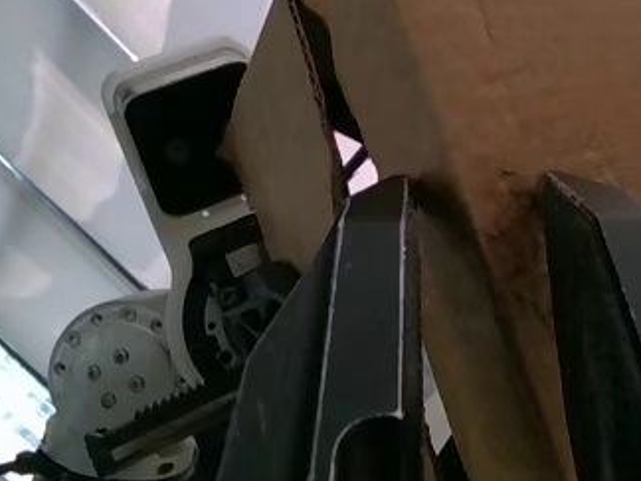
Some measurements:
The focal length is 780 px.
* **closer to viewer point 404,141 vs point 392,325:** point 392,325
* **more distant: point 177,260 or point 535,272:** point 177,260
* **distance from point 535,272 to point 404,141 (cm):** 3
